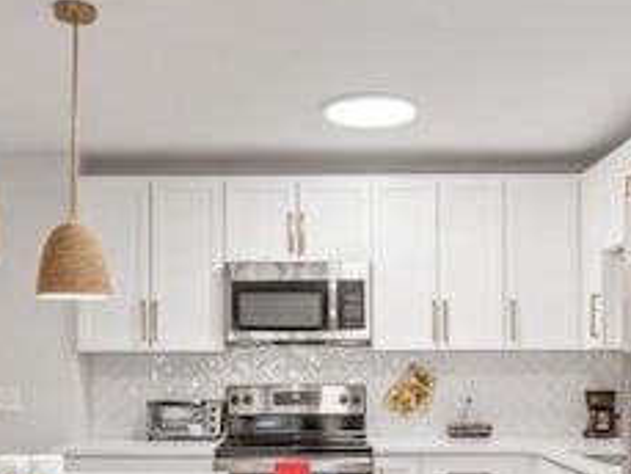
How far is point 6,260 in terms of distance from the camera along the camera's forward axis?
4630 millimetres

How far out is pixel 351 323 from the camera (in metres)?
4.44

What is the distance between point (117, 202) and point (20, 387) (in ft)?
3.58

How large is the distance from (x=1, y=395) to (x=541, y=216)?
2.95 metres

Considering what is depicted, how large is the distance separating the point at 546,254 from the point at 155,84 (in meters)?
2.14

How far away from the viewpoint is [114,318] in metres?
4.50

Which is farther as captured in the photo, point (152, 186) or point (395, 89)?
point (152, 186)

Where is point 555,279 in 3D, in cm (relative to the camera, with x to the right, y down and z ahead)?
(122, 23, 450)

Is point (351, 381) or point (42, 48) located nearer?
point (42, 48)

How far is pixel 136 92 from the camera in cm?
370

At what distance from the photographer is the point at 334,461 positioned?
13.3 ft

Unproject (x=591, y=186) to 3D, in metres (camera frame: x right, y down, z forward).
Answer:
(1.35, -0.23, 4.40)

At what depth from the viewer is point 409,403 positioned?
4.74 m

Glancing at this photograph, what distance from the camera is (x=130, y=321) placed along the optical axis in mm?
4498

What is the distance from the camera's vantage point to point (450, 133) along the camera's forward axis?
4.35 meters

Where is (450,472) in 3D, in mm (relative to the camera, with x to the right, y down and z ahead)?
(649, 1135, 4110)

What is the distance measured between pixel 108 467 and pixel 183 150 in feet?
5.42

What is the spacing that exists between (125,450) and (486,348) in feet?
6.18

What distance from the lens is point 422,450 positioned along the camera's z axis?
13.6ft

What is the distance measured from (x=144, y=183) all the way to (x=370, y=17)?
1984 mm

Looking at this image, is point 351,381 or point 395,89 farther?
point 351,381
